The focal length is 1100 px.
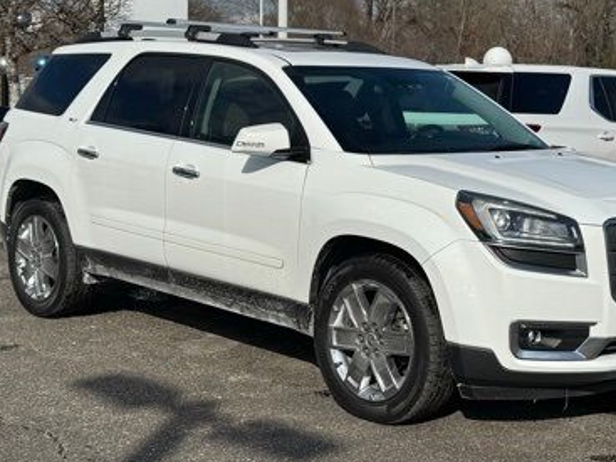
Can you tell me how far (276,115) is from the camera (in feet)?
19.4

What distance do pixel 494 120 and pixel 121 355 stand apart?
2.61 m

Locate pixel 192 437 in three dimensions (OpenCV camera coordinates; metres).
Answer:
(-0.53, 0.95, 5.09)

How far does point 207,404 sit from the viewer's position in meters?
5.61

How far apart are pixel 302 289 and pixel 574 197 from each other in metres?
1.48

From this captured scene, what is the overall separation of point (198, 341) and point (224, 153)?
56.2 inches

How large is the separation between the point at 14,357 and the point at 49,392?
0.82 m

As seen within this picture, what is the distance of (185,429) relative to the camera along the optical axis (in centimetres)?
521

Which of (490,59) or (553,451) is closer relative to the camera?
(553,451)

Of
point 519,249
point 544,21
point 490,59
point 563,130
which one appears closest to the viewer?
point 519,249

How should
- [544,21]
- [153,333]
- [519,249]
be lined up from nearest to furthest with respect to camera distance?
[519,249] → [153,333] → [544,21]

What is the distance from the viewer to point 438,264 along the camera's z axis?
4.85 meters

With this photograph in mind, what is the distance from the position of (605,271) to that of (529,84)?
7.05 meters

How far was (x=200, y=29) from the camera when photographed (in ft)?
22.5

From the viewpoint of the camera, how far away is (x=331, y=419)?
5345 millimetres

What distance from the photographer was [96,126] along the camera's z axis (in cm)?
702

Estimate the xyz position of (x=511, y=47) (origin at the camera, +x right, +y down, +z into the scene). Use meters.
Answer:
(5.97, -5.38, 31.86)

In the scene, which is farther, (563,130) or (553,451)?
(563,130)

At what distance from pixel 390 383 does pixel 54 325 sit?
3.00 m

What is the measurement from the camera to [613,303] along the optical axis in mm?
4795

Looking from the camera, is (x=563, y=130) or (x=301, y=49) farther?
(x=563, y=130)

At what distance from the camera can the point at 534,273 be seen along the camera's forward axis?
15.5ft

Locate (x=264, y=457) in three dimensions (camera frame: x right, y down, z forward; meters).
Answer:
(-0.19, 0.98, 4.81)
